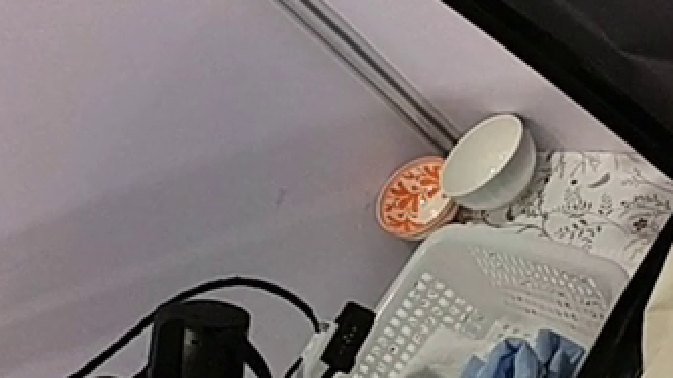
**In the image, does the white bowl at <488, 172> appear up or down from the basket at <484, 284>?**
up

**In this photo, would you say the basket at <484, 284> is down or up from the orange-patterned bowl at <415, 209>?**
down

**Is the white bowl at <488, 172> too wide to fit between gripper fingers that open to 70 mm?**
yes

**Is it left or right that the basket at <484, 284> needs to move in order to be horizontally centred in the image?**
left

